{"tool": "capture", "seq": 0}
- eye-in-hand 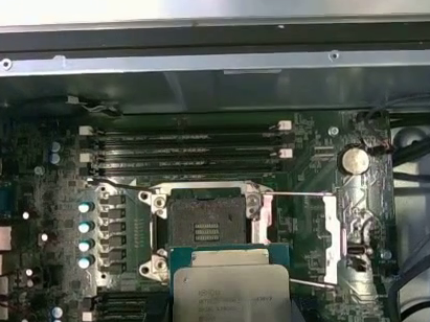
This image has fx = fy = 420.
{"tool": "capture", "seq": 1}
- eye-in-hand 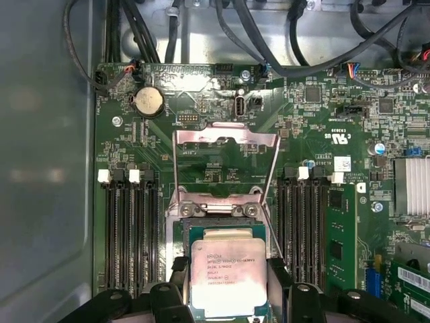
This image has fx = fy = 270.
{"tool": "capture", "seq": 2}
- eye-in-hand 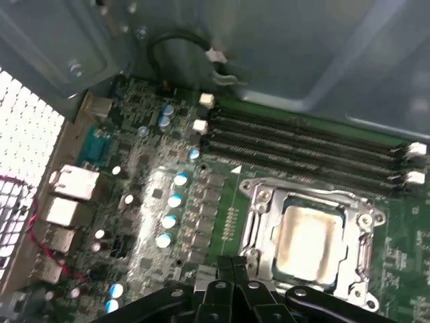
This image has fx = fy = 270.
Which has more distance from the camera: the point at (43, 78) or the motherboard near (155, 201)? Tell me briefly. Probably the motherboard near (155, 201).
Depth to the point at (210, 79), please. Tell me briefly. Around 7.4 inches.
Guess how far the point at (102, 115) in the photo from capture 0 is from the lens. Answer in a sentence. It's roughly 12.5 inches from the lens.
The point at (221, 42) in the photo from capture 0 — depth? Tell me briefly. 6.8 inches, roughly.
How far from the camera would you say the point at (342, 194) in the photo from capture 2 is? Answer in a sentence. I'd say 7.2 inches.
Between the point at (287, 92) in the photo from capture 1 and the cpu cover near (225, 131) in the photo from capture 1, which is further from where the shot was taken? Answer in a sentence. The more distant is the point at (287, 92) in the photo from capture 1.
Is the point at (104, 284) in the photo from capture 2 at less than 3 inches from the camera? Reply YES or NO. NO
